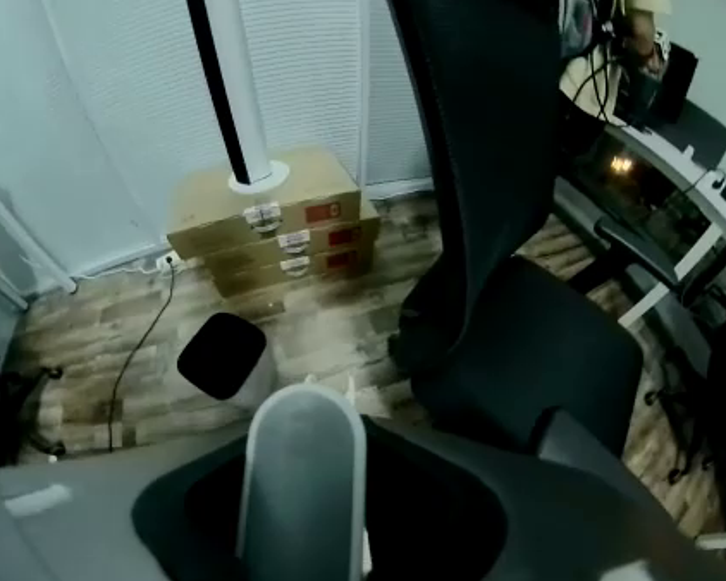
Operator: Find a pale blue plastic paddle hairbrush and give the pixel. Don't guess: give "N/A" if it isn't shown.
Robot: N/A
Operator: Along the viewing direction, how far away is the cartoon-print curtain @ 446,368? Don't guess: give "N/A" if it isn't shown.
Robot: N/A
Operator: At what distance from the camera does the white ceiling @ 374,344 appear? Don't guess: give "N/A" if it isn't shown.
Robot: N/A
Operator: Locate the wood-plank floor and estimate the distance from the camera (cm). Don't guess: give "N/A" if it isn't shown.
Robot: 117,341, 84.6 cm
